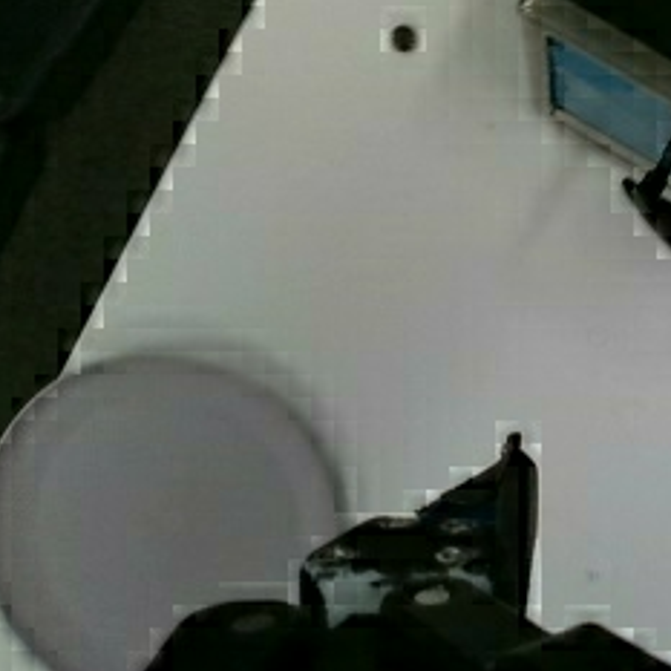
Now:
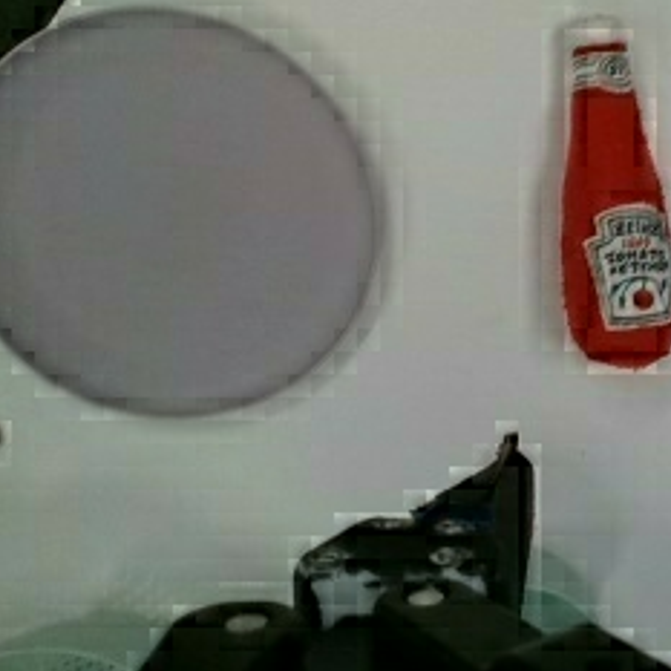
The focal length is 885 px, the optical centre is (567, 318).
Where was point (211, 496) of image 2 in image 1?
[333, 204]
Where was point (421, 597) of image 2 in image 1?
on the gripper
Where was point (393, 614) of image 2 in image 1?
on the gripper
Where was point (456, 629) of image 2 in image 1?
on the gripper
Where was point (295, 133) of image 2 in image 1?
out of view
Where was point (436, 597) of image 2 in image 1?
on the gripper
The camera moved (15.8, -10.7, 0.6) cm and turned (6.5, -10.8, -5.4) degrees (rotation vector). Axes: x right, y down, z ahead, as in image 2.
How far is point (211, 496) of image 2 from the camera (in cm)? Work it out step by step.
In image 1: (333, 204)
Lens distortion: small
Without the rotation = (333, 204) rotated by (-6.5, 10.8, 5.4) degrees = (513, 294)
Parallax in x = 513 - 211 = 302 px
Pixels from centre = 513 - 567 = -54 px
Depth = (focal length × move right - pixels from centre × move ahead) / parallax = (885 × 15.8 - (-54) × 0.6) / 302 = (13983 - (-32.4)) / 302 = 14015.4 / 302 = 46.4 cm
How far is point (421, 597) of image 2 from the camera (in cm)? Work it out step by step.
In image 1: it moves with the camera, so can't triangulate
Depth ≈ 10.1 cm
